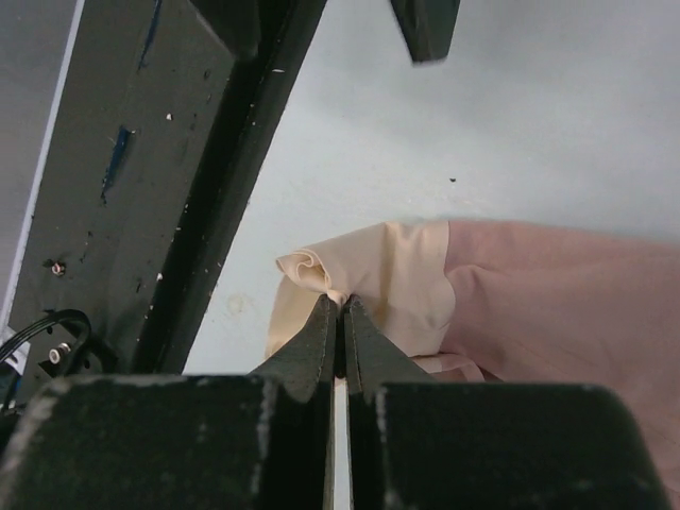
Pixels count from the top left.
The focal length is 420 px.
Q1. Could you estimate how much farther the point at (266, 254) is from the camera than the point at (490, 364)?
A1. 5.3 centimeters.

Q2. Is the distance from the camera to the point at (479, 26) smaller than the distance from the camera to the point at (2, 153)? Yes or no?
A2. Yes.

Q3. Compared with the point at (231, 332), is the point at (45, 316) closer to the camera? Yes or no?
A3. No.

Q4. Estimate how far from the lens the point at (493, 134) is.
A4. 16.6 centimeters.

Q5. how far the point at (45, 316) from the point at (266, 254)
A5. 18.1 centimeters.

